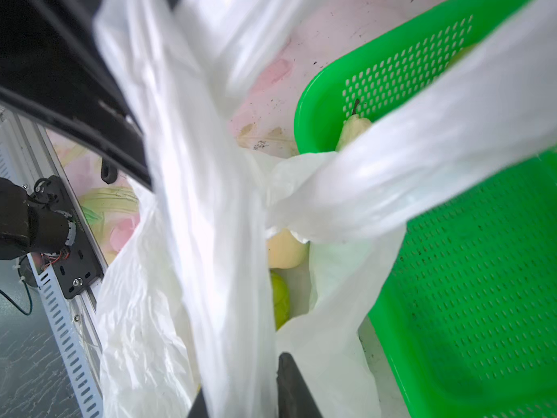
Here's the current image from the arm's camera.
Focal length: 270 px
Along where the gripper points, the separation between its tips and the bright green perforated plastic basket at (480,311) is 15 centimetres.
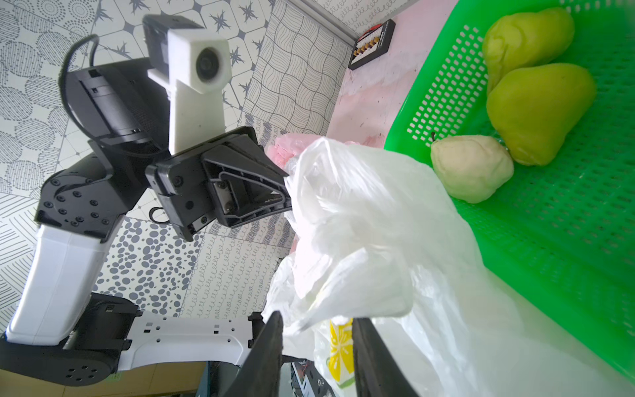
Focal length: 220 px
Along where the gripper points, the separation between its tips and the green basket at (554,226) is 12 centimetres.
